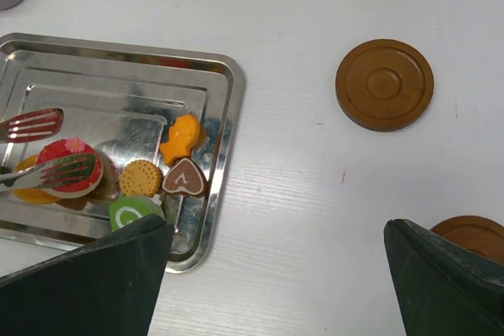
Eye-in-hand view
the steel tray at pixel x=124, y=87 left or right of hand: left
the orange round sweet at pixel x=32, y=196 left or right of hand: left
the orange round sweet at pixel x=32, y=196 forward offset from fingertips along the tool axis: 15.8 cm
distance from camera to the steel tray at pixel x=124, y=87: 46.2 cm
